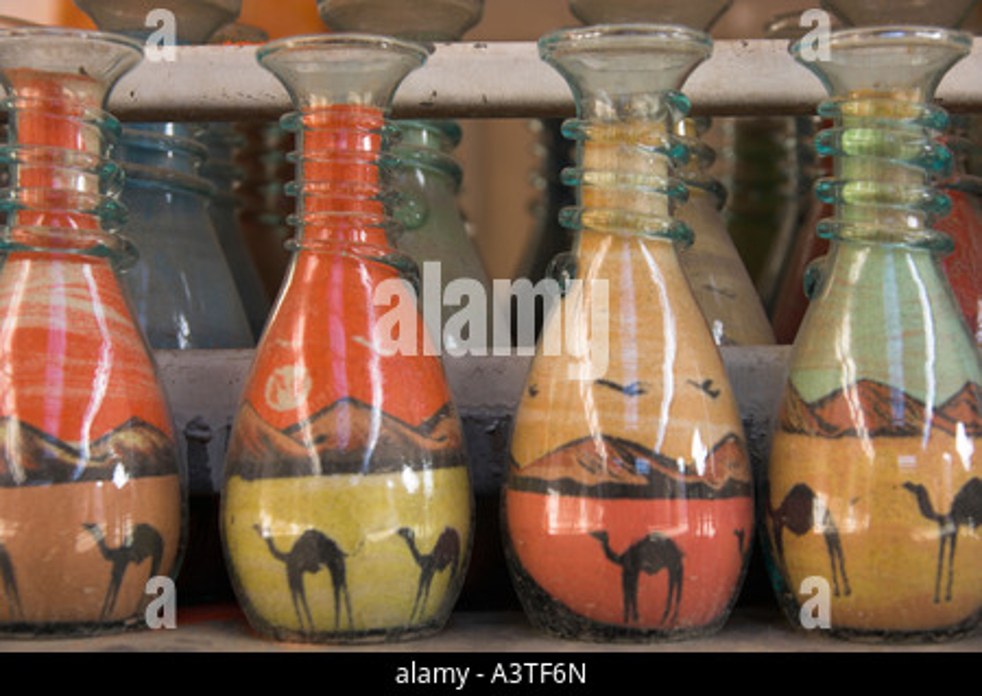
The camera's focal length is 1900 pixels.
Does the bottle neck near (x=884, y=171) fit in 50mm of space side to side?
Yes.

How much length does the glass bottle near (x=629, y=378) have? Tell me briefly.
About 149mm.

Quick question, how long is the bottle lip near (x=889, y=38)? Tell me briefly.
Looks like 45mm.

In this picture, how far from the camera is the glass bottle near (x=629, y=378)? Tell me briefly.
Around 456mm.

